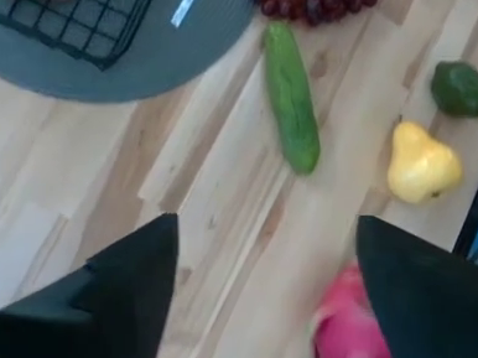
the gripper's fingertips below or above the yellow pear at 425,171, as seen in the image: below
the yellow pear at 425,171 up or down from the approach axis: down
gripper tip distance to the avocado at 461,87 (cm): 42.0
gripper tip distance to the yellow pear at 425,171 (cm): 34.4
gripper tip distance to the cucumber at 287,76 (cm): 32.1
